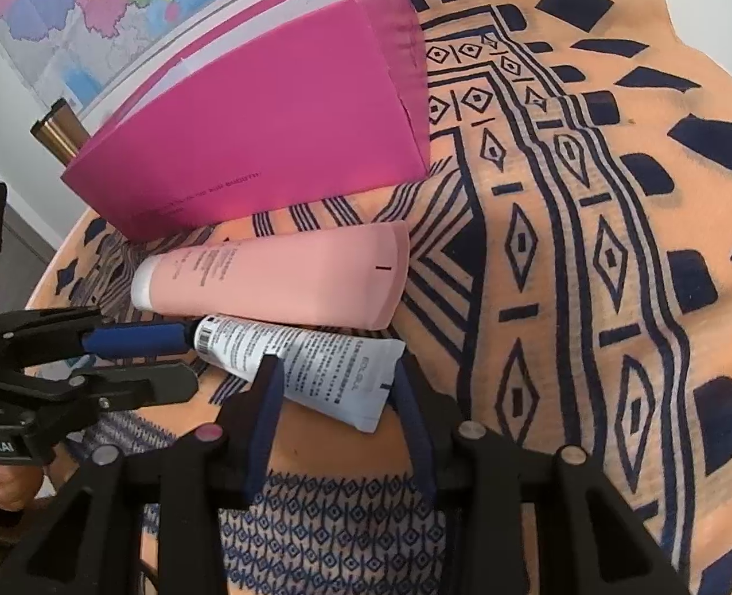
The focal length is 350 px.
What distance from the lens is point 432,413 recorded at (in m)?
0.089

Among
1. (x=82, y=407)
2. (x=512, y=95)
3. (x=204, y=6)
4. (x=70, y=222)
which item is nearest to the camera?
(x=82, y=407)

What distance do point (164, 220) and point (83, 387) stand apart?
7.62 inches

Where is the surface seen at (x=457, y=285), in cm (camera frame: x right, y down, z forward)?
(3.7, -0.5, 14.0)

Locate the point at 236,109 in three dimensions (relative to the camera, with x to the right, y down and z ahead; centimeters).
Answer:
(-6.5, -9.5, 15.2)

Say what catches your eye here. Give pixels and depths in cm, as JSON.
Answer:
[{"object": "pink tube", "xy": [281, 278], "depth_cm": 15.6}, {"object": "box", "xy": [257, 129], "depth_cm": 16.4}, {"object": "orange cloth", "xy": [608, 261], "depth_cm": 11.6}, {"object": "bronze cylinder", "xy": [58, 133], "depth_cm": 35.2}, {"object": "white tube", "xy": [304, 369], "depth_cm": 13.0}]

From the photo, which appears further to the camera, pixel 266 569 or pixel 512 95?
pixel 512 95

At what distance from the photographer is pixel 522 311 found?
0.123 metres

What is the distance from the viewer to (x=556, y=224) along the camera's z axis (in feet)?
0.446

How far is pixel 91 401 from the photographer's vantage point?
95 mm

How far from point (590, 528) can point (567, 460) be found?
21mm

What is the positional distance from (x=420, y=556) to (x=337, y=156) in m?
0.183

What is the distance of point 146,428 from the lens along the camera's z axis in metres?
0.158

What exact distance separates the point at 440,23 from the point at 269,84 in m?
0.257

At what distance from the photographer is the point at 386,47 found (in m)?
0.132

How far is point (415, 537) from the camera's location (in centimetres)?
9.2

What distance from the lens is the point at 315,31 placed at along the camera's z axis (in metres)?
0.114

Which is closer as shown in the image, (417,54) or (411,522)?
(411,522)
